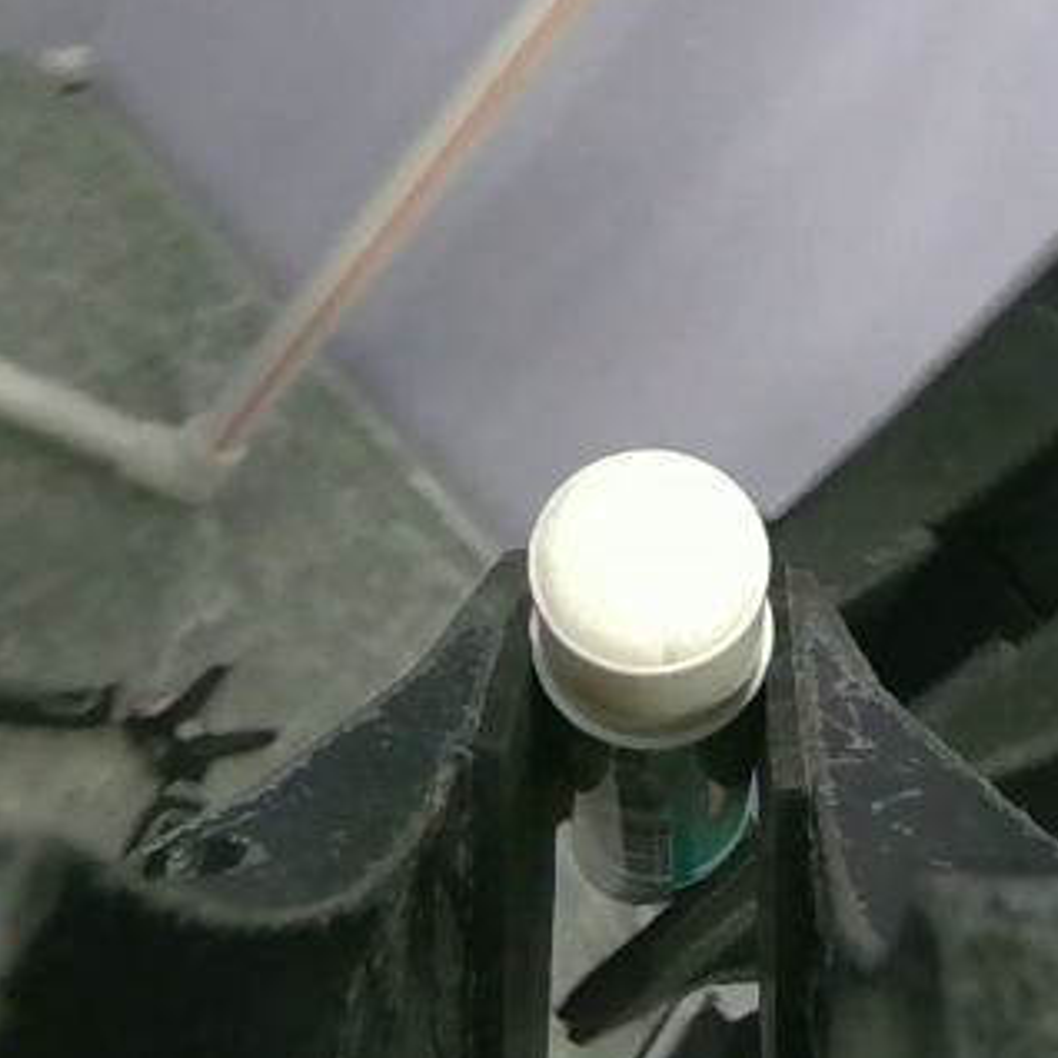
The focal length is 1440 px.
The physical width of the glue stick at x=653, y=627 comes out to 0.017 meters.
